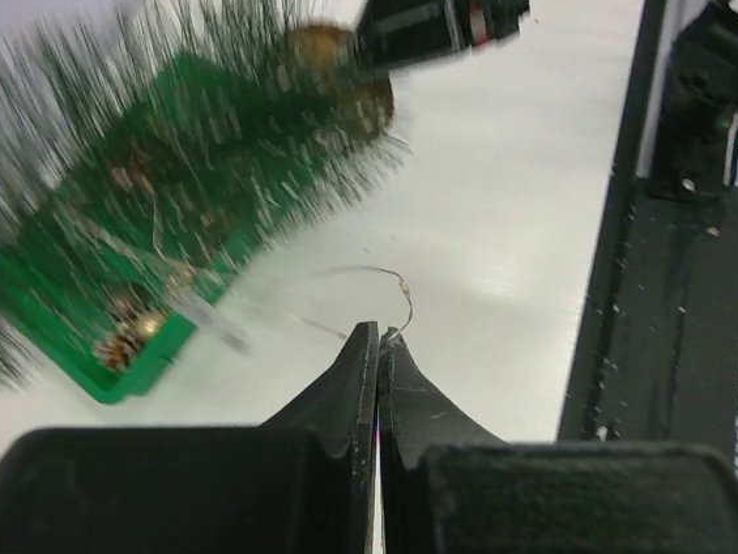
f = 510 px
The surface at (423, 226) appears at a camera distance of 56.3 cm.
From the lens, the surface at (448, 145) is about 59.5 cm away.
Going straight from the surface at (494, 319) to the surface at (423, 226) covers 12.8 cm.
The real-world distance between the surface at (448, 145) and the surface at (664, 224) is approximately 24.4 cm.
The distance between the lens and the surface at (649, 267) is 50.1 cm.
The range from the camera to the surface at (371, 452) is 7.2 cm.
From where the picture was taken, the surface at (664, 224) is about 51.3 cm away.
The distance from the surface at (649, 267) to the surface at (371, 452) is 51.3 cm.
